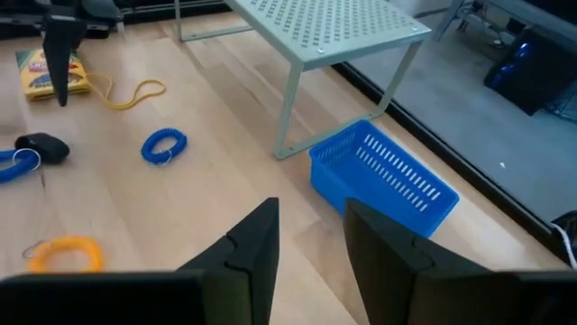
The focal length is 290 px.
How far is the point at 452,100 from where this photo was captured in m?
2.254

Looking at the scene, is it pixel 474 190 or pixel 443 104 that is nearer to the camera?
pixel 474 190

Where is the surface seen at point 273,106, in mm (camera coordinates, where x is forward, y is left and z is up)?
(464, 22, 86)

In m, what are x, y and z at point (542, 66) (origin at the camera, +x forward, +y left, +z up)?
(2.211, -1.941, 0.720)

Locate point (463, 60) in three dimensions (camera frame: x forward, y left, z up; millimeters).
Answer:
(2742, -1666, 953)

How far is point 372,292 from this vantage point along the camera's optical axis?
3.18 inches

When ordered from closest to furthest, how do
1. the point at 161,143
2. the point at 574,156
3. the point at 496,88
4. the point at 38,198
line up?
the point at 38,198, the point at 161,143, the point at 574,156, the point at 496,88

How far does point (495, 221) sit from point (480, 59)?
308.8 centimetres

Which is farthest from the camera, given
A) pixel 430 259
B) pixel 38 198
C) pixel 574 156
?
pixel 574 156

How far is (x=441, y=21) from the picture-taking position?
10.284 ft

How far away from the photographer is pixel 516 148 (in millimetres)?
2026

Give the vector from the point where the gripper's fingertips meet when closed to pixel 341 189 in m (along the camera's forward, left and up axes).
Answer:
(0.215, -0.049, -0.012)

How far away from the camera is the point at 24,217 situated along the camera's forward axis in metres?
0.286

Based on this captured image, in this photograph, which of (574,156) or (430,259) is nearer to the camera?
(430,259)

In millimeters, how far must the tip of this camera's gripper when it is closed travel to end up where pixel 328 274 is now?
228

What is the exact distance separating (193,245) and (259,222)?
24.9 centimetres

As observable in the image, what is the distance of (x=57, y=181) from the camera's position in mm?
316

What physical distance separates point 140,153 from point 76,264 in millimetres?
139

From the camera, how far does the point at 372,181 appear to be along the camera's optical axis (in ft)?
1.319

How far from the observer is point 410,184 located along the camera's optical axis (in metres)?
0.378

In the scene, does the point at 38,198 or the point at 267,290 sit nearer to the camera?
the point at 267,290

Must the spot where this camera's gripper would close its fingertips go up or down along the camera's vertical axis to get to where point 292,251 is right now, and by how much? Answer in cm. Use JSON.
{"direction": "down", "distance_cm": 8.0}

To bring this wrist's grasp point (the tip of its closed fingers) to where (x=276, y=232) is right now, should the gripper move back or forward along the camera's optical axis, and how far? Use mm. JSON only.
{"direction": "back", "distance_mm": 25}

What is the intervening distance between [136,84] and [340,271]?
38.4 centimetres

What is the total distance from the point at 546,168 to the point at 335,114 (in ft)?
7.287

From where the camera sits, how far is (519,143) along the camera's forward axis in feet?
6.806

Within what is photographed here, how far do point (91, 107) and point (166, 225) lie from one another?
209 millimetres
